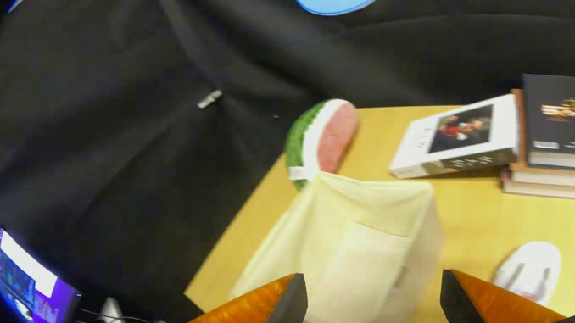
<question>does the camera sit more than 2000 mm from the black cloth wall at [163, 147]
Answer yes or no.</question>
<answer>No</answer>
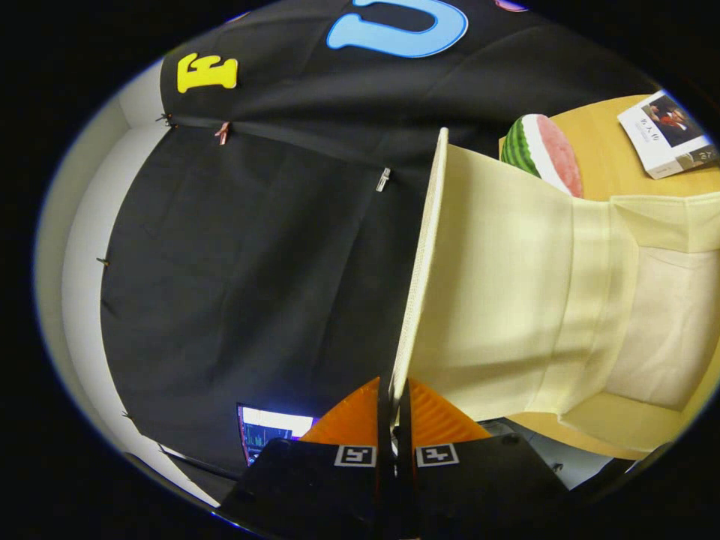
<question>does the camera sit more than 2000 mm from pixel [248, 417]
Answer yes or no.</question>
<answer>No</answer>
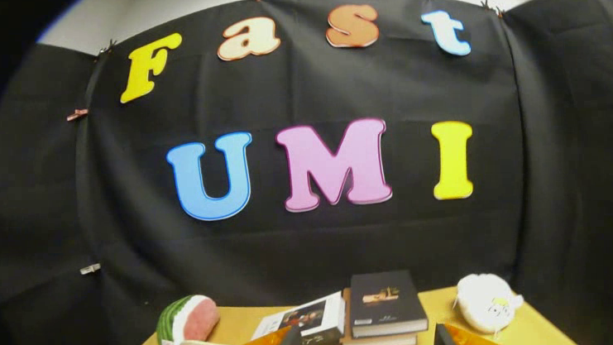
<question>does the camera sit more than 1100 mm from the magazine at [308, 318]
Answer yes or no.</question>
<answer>No</answer>
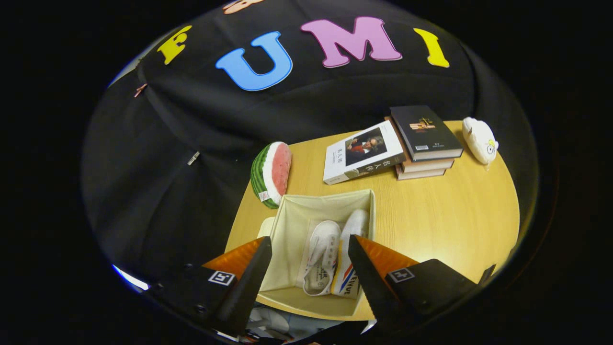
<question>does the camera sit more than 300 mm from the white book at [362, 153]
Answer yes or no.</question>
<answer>Yes</answer>
